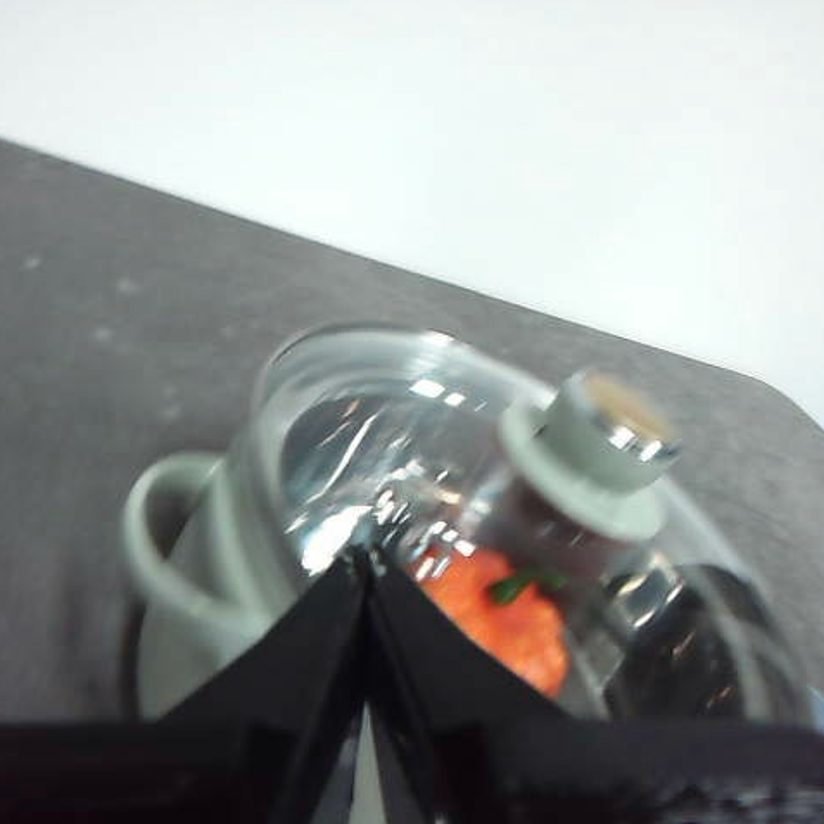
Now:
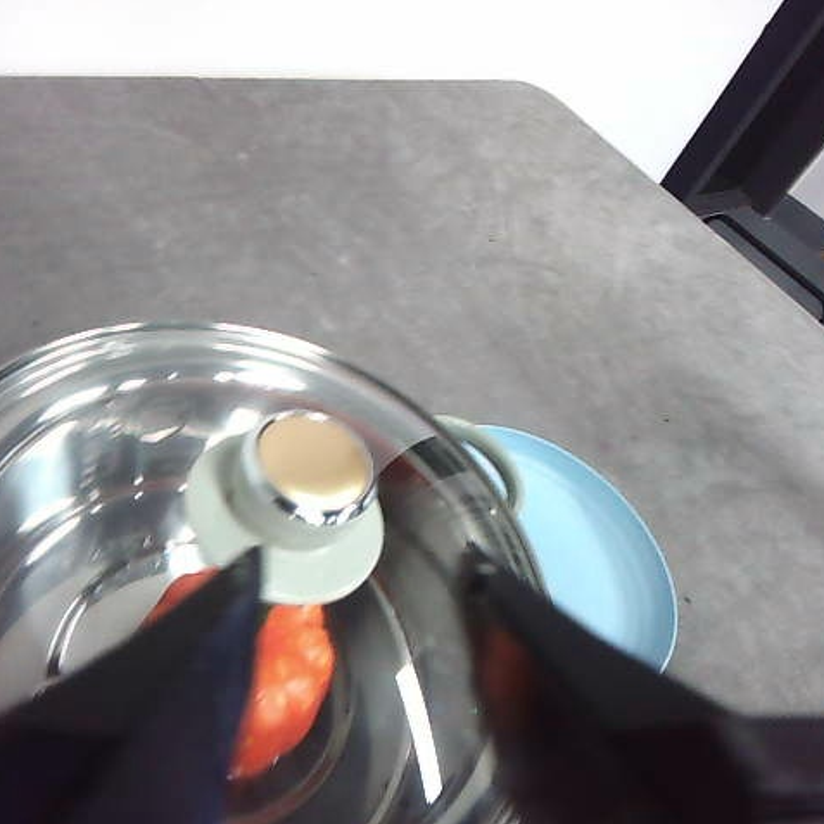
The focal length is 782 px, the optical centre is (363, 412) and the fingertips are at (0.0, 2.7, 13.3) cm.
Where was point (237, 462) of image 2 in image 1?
[560, 395]
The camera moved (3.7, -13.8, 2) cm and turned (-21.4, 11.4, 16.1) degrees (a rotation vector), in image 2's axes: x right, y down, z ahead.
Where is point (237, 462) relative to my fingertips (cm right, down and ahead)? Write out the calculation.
Match in image 1: (560, 395)
Lens distortion: small
With the camera's turn undone = (560, 395) rotated by (21.4, -11.4, -16.1) degrees = (355, 57)
Disparity in y = 57 - 462 = -405 px
Pixels from centre = 57 - 412 = -355 px
Depth = (focal length × move down - pixels from centre × move ahead) / disparity = (782 × (-13.8) - (-355) × 2) / (-405) = (-10791.6 - (-710)) / (-405) = -10081.6 / (-405) = 24.9 cm
Right of the camera = (x - centre x) × depth / focal length = (237 - 363) × 24.9 / 782 = -4.0 cm
Down from the camera = (y - centre y) × depth / focal length = (462 - 412) × 24.9 / 782 = 1.6 cm
From the fingertips = (right, down, depth) - fingertips = (-4.0, 1.6, 24.9) - (0.0, 2.7, 13.3) = (-4.0, -1.1, 11.6) cm
Between the fingers? no
